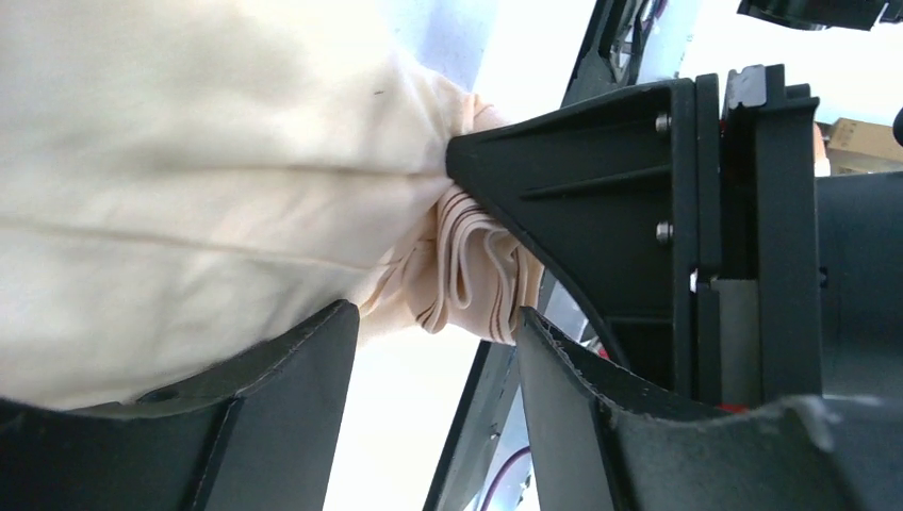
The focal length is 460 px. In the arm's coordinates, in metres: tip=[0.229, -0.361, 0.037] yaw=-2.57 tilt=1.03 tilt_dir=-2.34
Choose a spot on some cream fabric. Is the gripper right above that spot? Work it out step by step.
Cream fabric: at (227, 128)
Spot straight below the gripper: (373, 286)
Error right in the image ≈ -0.034 m
Error up in the image ≈ 0.071 m
Image right, in the arm's axes = (cos(yaw), sin(yaw)) = (cos(-2.57), sin(-2.57)) = (-0.841, -0.541)
Image up, in the arm's axes = (-sin(yaw), cos(yaw)) = (0.541, -0.841)
Move = error right × image right + error up × image up = -0.034 × (-0.841, -0.541) + 0.071 × (0.541, -0.841) = (0.067, -0.041) m
Target = tip + move = (0.229, -0.361) + (0.067, -0.041) = (0.296, -0.402) m
Length of the move = √(0.067² + (-0.041)²) = 0.079 m
Lined up (within 0.02 m)? 0.079 ≥ 0.02, so no
